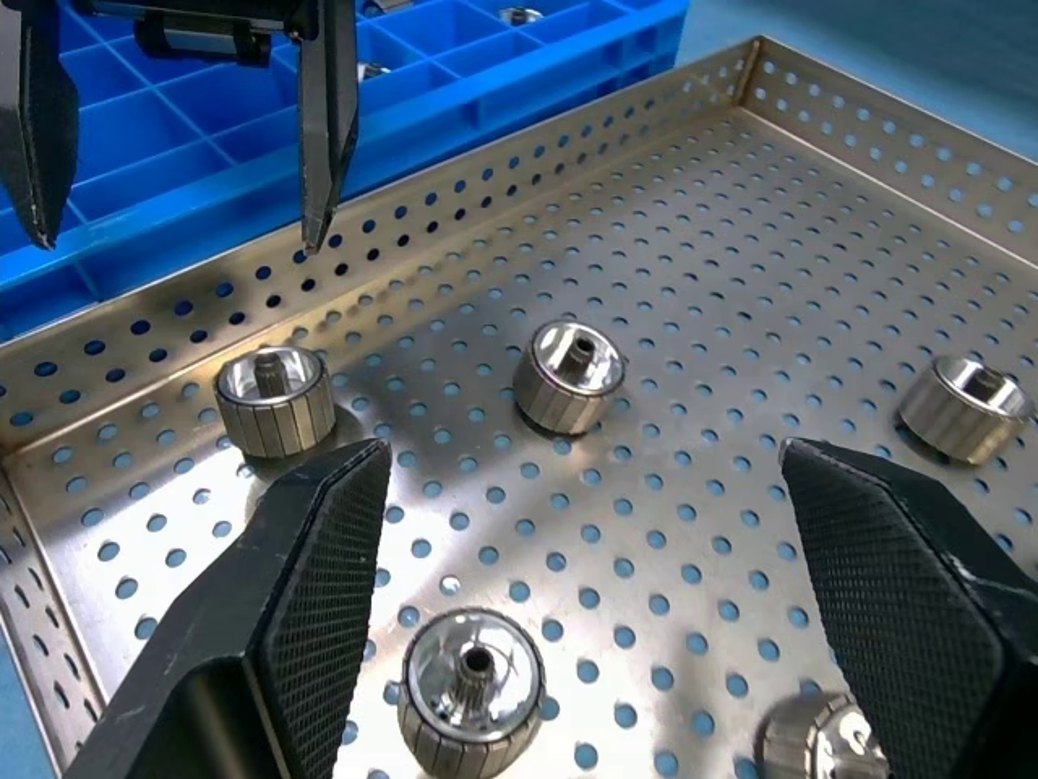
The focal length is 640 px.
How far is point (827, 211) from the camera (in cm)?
31.7
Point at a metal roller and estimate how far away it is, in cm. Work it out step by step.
Location: (271, 390)
Endpoints: (265, 347), (284, 456)
Apparent size = sqrt((284 - 265)^2 + (456 - 347)^2) = 111 px
True size: about 3.5 cm
Distance from the camera = focal length * true size / apparent size = 640 * 3.5 / 111 = 20.2 cm
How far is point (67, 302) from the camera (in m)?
0.197
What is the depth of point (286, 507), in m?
0.075
